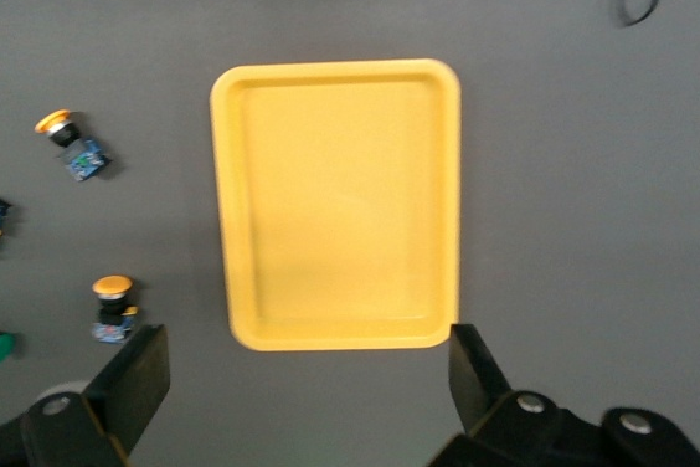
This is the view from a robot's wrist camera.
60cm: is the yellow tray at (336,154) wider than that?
No

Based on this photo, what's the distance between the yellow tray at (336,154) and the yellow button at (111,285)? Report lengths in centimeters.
Roughly 31.6cm

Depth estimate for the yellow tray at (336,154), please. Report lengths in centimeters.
Roughly 55.5cm

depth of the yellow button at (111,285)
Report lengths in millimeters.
Roughly 579mm

